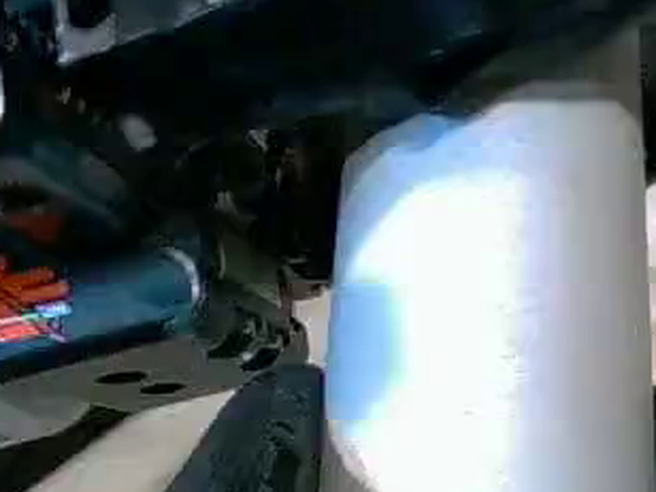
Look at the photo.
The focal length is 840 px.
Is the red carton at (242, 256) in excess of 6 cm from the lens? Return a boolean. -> not in view
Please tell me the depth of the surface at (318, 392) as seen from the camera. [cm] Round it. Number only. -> 10
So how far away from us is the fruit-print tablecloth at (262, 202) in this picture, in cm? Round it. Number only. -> not in the image
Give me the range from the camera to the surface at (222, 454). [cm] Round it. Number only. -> 9
